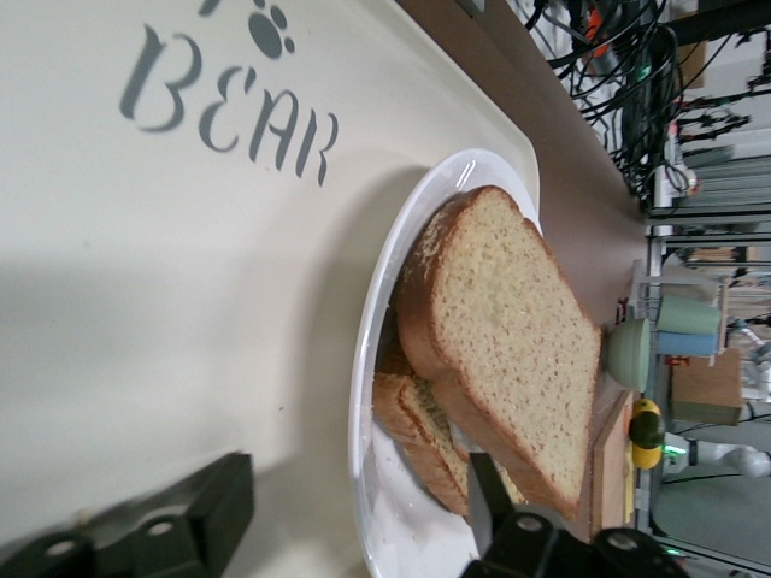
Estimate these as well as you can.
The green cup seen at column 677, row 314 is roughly 71 mm across.
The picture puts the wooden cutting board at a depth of 776 mm.
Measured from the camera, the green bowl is 745 mm away.
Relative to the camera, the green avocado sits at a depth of 922 mm.
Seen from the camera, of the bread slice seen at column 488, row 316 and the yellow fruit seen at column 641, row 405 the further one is the yellow fruit.
